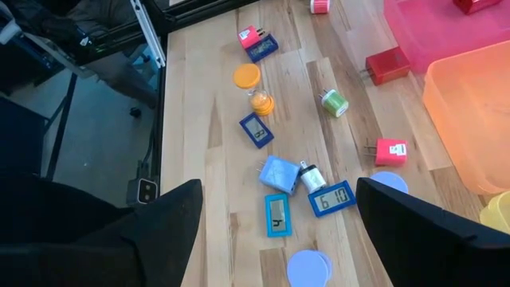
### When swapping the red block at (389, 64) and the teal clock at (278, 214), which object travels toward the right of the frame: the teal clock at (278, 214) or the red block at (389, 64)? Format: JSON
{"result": "the teal clock"}

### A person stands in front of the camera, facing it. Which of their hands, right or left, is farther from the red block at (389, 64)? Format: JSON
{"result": "right"}

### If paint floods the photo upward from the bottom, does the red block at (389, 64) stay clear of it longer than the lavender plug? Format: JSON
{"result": "yes"}

